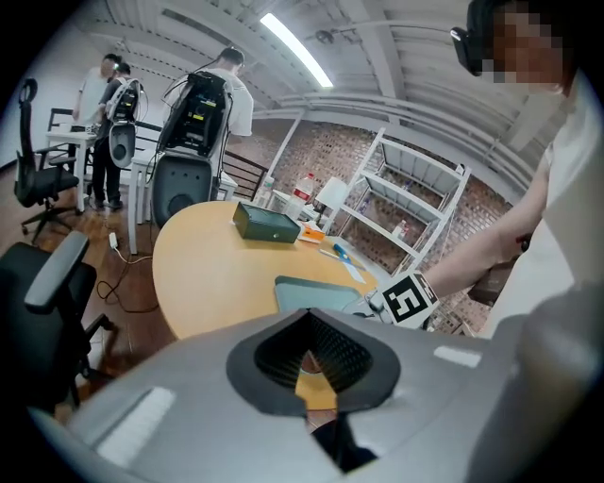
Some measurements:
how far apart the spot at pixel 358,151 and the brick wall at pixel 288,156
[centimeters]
My estimate is 151.1 cm.
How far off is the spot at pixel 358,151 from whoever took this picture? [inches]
76.1 in.
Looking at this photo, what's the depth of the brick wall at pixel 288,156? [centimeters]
277.1 cm.
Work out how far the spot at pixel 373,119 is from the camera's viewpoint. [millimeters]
The spot at pixel 373,119 sits about 1750 mm away.
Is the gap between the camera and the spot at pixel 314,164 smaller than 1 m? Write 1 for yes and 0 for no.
0
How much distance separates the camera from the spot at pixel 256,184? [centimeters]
Around 304.3 cm.
